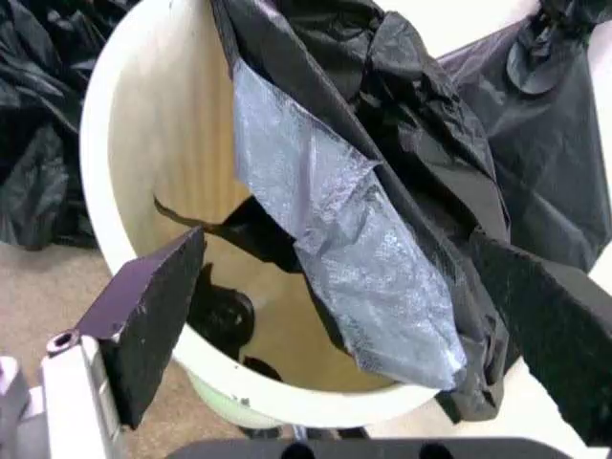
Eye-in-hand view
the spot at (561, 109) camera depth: 0.343 m
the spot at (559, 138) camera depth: 0.345 m
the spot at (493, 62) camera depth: 0.379 m
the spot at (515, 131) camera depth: 0.368 m
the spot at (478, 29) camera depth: 0.407 m
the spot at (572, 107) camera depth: 0.337 m
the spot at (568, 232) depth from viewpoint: 0.345 m
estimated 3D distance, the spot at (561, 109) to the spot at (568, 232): 0.104 m
